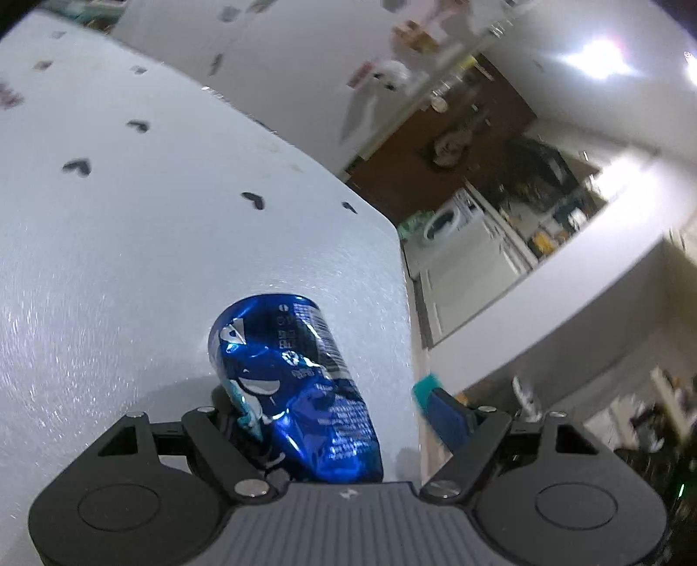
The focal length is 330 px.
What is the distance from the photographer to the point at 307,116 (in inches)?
34.33

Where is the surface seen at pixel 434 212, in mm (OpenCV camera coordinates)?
(822, -999, 2895)

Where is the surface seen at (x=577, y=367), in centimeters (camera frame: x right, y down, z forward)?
(109.6, 23.4, 125.8)

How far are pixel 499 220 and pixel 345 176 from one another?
4.693 feet

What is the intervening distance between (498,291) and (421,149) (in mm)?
1751

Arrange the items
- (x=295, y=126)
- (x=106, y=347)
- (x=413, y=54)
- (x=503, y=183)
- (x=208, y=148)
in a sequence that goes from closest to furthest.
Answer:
1. (x=106, y=347)
2. (x=208, y=148)
3. (x=413, y=54)
4. (x=295, y=126)
5. (x=503, y=183)

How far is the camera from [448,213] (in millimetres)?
2608

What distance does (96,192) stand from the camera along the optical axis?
16.8 centimetres

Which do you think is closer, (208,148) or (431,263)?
(208,148)

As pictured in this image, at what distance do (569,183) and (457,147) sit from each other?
110.2 cm

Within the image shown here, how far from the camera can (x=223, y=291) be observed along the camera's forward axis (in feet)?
0.667

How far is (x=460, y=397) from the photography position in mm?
1485

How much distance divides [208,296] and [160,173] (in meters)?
0.139

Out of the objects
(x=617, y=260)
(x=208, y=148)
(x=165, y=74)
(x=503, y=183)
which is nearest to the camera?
(x=208, y=148)

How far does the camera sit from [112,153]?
7.72 inches

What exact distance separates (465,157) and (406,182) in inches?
25.50

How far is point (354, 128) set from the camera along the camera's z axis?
89.3 centimetres

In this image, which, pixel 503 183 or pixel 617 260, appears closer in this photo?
pixel 617 260

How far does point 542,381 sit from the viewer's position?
1.357 metres

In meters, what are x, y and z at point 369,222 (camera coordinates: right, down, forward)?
(0.033, -0.145, 0.477)

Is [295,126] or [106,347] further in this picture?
[295,126]

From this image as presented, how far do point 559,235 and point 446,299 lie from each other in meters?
1.071

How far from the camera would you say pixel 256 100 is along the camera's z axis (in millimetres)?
839
